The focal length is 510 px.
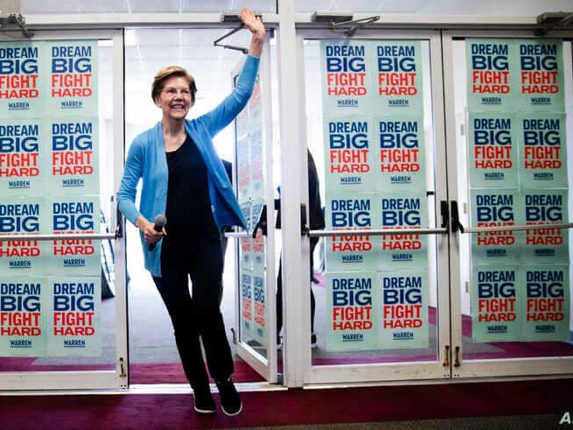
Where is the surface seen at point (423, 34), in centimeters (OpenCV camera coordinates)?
(86, -113, 324)

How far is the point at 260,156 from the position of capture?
326cm

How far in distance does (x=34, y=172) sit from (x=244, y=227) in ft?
4.50

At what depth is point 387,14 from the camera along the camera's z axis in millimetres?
3164

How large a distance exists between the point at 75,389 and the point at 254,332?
119cm

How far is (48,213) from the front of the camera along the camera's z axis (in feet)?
10.1

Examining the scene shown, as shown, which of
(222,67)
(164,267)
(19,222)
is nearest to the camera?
(164,267)

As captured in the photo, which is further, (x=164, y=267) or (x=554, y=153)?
(x=554, y=153)

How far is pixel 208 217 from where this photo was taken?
8.53ft

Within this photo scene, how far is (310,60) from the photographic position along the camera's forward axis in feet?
10.9

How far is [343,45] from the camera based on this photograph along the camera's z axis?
3199mm

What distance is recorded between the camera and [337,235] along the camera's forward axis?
3.10 metres

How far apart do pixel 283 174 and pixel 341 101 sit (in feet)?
1.97

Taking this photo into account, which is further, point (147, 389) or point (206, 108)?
point (206, 108)

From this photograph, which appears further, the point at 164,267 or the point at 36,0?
the point at 36,0

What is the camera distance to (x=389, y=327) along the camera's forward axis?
3.20 metres

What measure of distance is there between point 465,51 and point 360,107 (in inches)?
30.9

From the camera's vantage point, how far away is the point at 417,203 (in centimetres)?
324

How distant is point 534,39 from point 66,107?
2982mm

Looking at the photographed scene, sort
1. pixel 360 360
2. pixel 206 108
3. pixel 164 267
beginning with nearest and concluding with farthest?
pixel 164 267 < pixel 360 360 < pixel 206 108

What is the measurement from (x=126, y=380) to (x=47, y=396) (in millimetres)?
449

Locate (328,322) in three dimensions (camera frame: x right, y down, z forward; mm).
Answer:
(260, 668, 3183)

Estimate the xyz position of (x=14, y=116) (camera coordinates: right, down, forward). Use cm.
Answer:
(-167, -60, 310)
